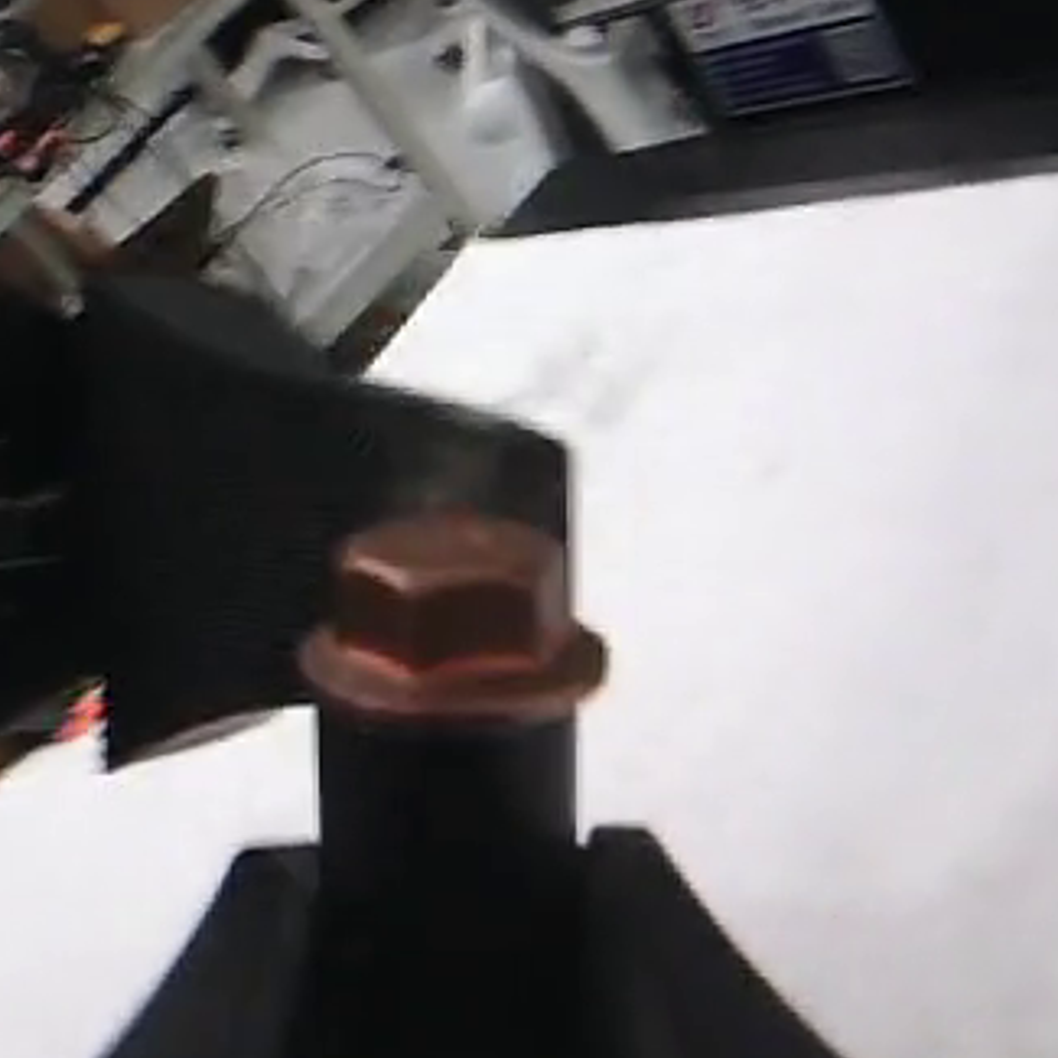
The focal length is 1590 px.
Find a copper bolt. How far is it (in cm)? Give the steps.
Pixel: (450, 620)
Edges: (333, 615), (571, 615)
Apparent size = 571 - 333 = 238 px
Physical size ≈ 1.6 cm
Distance from the camera = focal length * physical size / apparent size = 1590 * 1.6 / 238 = 10.7 cm
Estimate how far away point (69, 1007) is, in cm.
55.5
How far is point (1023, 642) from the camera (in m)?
0.41
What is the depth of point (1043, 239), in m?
0.53
